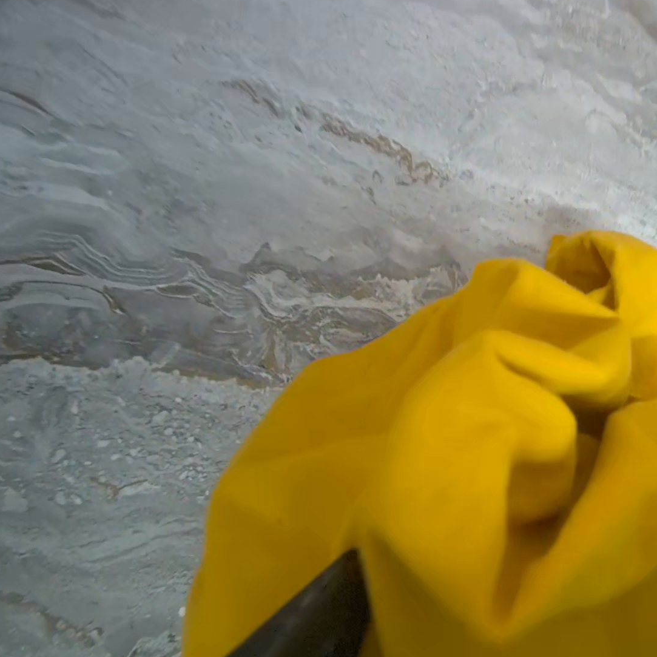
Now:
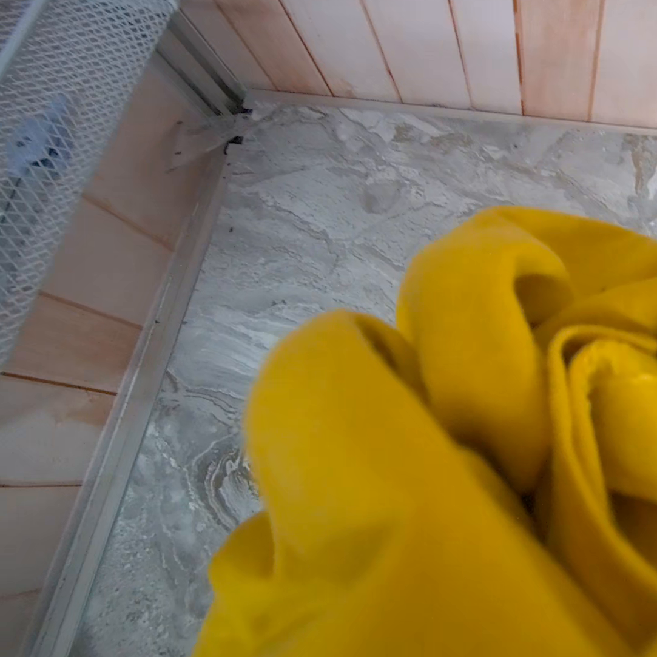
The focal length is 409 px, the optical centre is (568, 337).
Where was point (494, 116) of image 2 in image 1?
out of view
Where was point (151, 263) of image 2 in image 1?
out of view
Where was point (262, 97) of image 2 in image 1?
out of view
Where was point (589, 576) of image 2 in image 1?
moved
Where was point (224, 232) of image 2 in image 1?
out of view
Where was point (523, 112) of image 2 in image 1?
out of view
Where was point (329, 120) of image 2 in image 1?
out of view
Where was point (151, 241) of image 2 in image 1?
out of view
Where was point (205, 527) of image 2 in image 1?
out of view
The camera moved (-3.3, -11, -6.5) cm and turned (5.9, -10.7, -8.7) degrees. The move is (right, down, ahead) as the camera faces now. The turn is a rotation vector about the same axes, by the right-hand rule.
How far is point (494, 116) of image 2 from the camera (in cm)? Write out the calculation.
Same point in image 1: out of view, so can't triangulate
Estimated depth ≈ 37.4 cm
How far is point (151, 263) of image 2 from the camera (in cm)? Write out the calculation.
Same point in image 1: out of view, so can't triangulate
Estimated depth ≈ 35.6 cm
